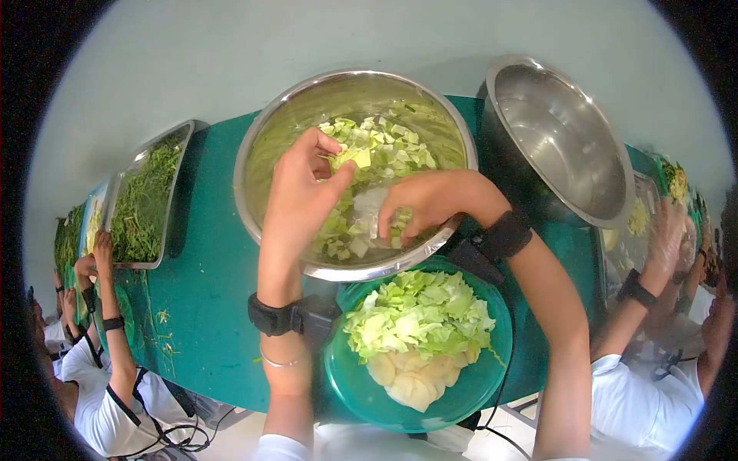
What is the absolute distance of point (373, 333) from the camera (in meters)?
0.256

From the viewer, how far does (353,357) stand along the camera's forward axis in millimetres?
325

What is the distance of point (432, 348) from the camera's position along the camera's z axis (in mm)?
266

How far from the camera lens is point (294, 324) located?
219 millimetres

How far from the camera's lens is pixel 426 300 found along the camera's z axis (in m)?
0.275

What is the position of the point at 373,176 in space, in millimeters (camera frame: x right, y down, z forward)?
(-13, -104, 345)

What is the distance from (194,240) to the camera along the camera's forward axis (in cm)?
36.6

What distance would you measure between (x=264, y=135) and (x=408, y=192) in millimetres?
208

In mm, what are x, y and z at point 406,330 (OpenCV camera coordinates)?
(27, 96, 257)

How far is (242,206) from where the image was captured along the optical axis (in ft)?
0.802

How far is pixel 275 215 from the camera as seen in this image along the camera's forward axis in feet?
0.596

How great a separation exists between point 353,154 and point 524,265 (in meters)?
0.204

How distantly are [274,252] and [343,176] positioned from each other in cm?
9.1

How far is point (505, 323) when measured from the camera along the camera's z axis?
267mm

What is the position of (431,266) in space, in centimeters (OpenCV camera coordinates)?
(5.8, 2.4, 27.5)
